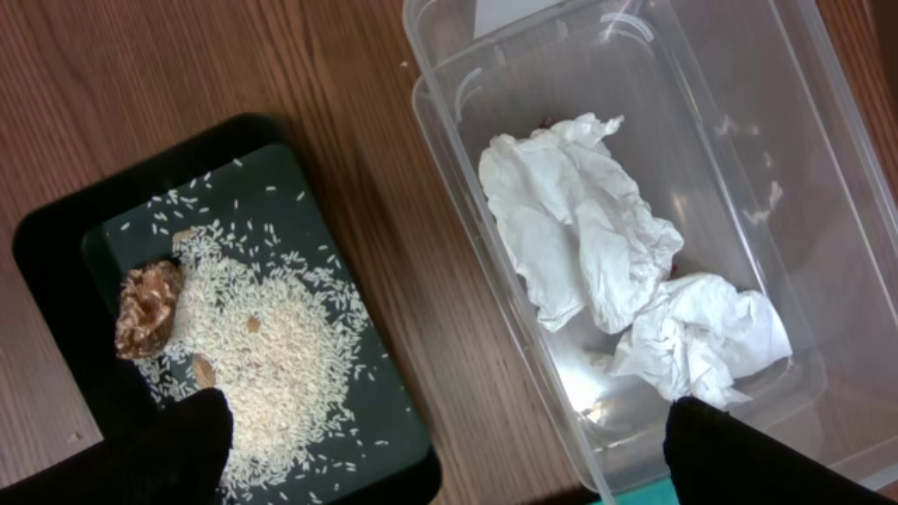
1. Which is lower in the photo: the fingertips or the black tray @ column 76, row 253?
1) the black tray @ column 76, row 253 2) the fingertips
2
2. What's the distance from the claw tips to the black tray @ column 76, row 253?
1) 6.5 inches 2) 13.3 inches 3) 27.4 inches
2
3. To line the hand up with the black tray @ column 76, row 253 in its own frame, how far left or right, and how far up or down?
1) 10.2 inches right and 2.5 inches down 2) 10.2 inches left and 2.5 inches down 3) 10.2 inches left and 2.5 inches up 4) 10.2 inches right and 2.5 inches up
2
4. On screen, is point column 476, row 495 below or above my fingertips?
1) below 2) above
1
